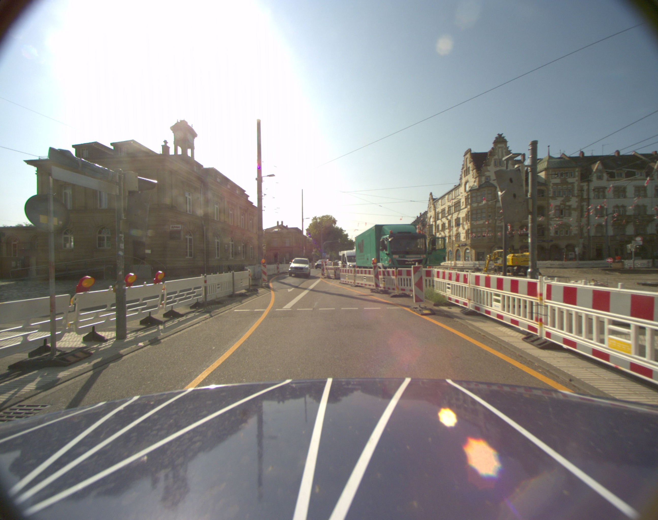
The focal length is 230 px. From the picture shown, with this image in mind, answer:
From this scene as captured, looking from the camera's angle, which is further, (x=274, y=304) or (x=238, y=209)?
(x=238, y=209)

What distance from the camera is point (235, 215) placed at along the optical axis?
3075 centimetres

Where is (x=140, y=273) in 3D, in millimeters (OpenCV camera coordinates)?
(-14750, 827, 17965)

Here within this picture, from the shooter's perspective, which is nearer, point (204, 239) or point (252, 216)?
point (204, 239)

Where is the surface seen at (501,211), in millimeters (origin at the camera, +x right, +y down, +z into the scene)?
(3064, -916, 4127)

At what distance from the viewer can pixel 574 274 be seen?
2655cm

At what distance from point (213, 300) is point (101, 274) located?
19.1 meters

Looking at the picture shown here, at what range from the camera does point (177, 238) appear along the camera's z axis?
19873 mm

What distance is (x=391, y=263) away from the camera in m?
12.0

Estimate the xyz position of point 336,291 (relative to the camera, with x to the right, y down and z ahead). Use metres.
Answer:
(0.32, 1.54, 12.52)

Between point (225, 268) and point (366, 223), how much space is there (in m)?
17.0

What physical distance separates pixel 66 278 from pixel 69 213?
18.6ft

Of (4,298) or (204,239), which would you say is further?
(204,239)

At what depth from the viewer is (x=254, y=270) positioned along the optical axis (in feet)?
64.6

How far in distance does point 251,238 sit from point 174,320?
1247 inches

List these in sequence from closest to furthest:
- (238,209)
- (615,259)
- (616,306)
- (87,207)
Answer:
(616,306), (87,207), (238,209), (615,259)

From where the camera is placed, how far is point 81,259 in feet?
66.3

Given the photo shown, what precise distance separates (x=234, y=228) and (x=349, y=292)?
23.4m

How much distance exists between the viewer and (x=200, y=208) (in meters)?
24.5

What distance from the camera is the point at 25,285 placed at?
16568 millimetres

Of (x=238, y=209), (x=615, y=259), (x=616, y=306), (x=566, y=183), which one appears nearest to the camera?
(x=616, y=306)

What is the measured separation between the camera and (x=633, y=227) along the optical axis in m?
43.3

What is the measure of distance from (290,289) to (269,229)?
59134 mm
